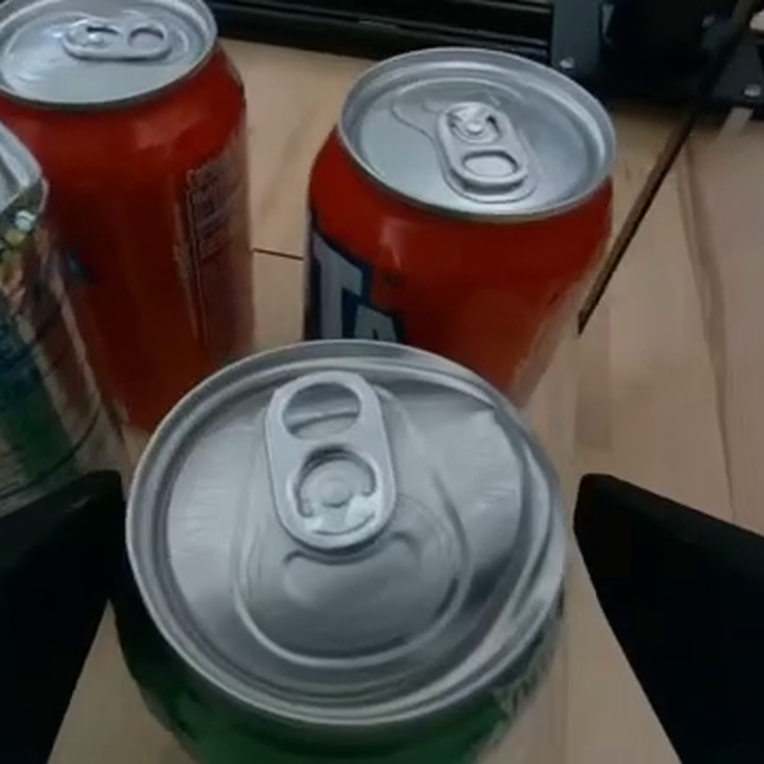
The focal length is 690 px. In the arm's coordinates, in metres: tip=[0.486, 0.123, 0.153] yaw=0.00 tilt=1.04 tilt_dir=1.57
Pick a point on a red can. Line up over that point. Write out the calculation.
Red can: at (467, 155)
Spot straight below the gripper: (359, 508)
Offset right in the picture ≈ 0.022 m
Offset up in the picture ≈ 0.059 m
Picture right, in the arm's axes = (cos(yaw), sin(yaw)) = (cos(0.00), sin(0.00)) = (1.000, 0.000)
Picture up, in the arm's axes = (-sin(yaw), cos(yaw)) = (0.000, 1.000)
Move = offset right * picture right + offset up * picture up = 0.022 * (1.000, 0.000) + 0.059 * (0.000, 1.000) = (0.022, 0.059) m
Goal = tip + move = (0.486, 0.123) + (0.022, 0.059) = (0.508, 0.182) m
Length of the move = sqrt(0.022^2 + 0.059^2) = 0.063 m
Lined up already (within 0.02 m)? 0.063 >= 0.02, so no
